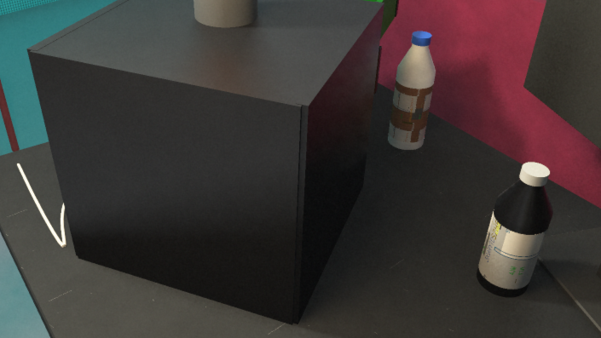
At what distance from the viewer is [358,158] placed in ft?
2.792

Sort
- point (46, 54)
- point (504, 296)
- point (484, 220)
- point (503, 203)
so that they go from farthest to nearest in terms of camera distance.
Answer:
point (484, 220), point (504, 296), point (503, 203), point (46, 54)

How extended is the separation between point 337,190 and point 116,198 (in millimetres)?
267

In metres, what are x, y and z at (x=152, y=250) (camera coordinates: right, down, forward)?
(-0.180, 0.099, 0.728)

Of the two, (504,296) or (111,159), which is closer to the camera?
(111,159)

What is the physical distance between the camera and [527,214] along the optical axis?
2.269ft

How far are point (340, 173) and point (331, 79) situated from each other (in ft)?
0.587

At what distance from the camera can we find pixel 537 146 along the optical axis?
1144mm

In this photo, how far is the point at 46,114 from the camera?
0.664 m

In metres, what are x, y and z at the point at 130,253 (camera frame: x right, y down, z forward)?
(-0.211, 0.105, 0.745)

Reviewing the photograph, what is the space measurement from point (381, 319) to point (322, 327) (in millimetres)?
72

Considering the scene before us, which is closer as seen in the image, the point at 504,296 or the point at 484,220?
the point at 504,296

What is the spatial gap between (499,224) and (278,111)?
32.5 cm

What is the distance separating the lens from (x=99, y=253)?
768 mm

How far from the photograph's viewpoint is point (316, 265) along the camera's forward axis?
29.11 inches

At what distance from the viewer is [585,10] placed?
782 mm

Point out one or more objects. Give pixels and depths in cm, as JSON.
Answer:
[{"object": "bottle", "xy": [516, 233], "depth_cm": 70.5}]

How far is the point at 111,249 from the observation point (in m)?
0.755
